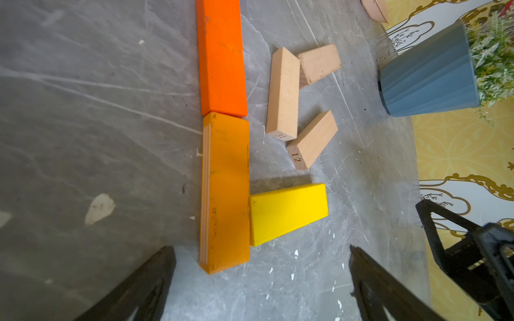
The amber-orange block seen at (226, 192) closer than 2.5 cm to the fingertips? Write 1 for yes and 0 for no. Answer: 0
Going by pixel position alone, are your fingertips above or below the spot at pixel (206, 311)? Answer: above
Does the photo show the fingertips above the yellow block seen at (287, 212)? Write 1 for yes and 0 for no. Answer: 0
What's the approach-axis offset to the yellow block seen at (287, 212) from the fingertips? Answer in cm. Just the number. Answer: 4.3
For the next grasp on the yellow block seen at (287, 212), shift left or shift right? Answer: right
